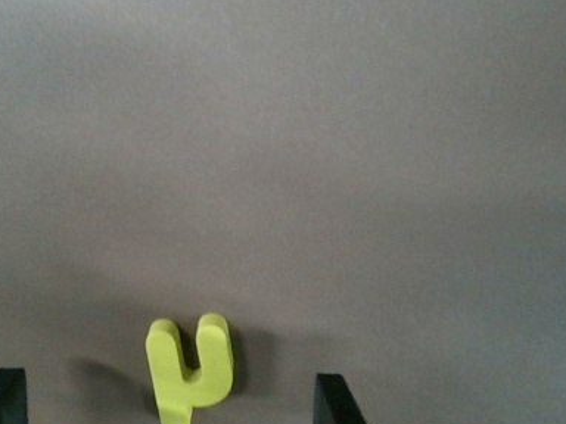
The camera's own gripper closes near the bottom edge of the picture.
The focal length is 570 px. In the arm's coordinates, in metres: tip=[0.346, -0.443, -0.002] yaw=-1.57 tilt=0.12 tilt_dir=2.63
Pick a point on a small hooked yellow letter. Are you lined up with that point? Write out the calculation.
Small hooked yellow letter: at (180, 387)
Going straight down, the gripper lands at: (170, 407)
Gap right in the image ≈ 0.003 m
Gap up in the image ≈ 0.007 m
Image right, in the arm's axes = (cos(yaw), sin(yaw)) = (cos(-1.57), sin(-1.57)) = (0.001, -1.000)
Image up, in the arm's axes = (-sin(yaw), cos(yaw)) = (1.000, 0.001)
Move = gap right × image right + gap up × image up = 0.003 × (0.001, -1.000) + 0.007 × (1.000, 0.001) = (0.007, -0.003) m
New position = tip + move = (0.346, -0.443) + (0.007, -0.003) = (0.353, -0.446) m
Length of the move = √(0.007² + (-0.003)²) = 0.008 m
Lined up (within 0.02 m)? 0.008 < 0.02, so yes
